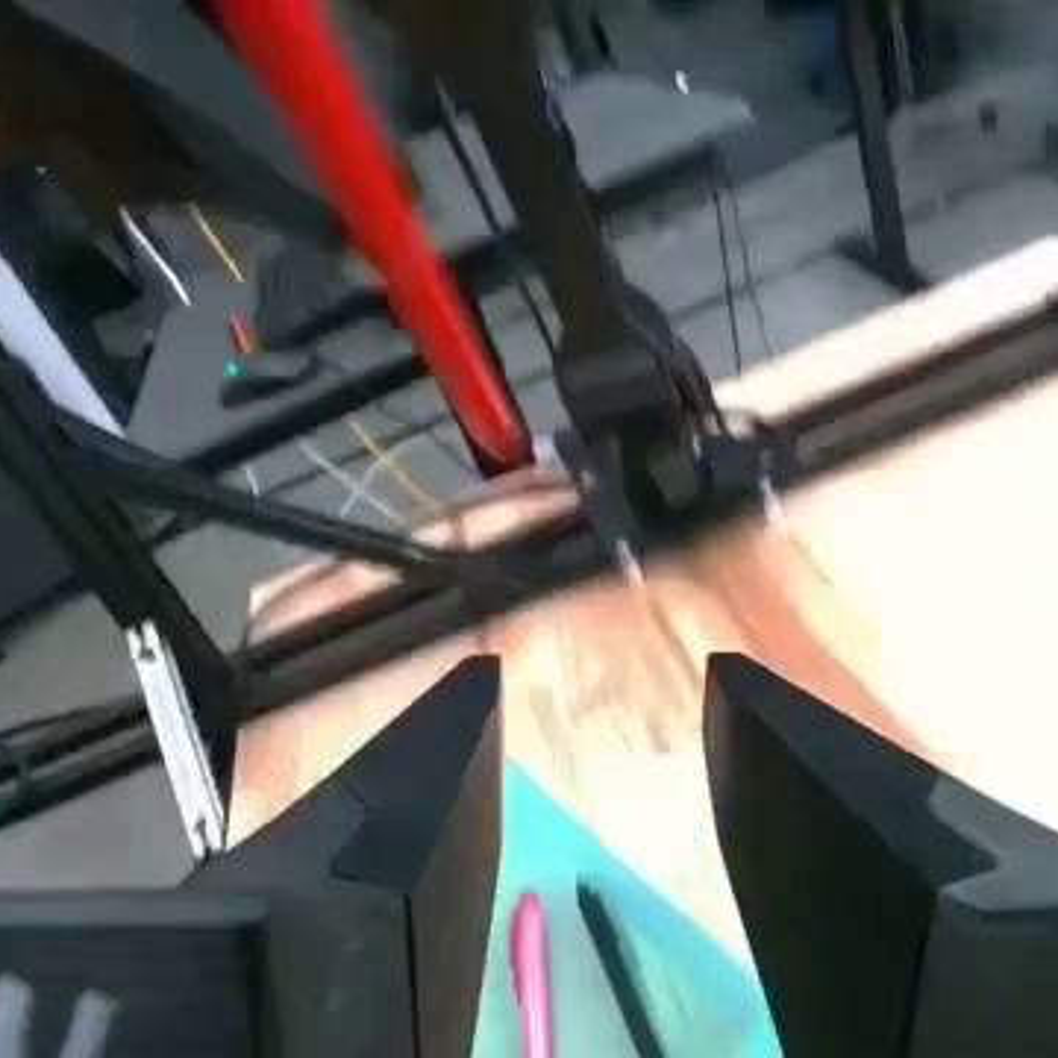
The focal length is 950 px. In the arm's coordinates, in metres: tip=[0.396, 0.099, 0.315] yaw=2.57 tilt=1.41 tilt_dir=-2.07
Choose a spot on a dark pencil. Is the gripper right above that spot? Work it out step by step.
Dark pencil: pixel (601, 924)
Where the gripper would land: below the picture
Offset right in the picture ≈ -0.098 m
Offset up in the picture ≈ 0.210 m
Picture right, in the arm's axes = (cos(yaw), sin(yaw)) = (cos(2.57), sin(2.57)) = (-0.841, 0.541)
Picture up, in the arm's axes = (-sin(yaw), cos(yaw)) = (-0.541, -0.841)
Move = offset right · picture right + offset up · picture up = -0.098 · (-0.841, 0.541) + 0.210 · (-0.541, -0.841) = (-0.031, -0.230) m
Goal = tip + move = (0.396, 0.099) + (-0.031, -0.230) = (0.365, -0.131) m
Length of the move = √((-0.031)² + (-0.230)²) = 0.232 m
Lined up (within 0.02 m)? 0.232 ≥ 0.02, so no
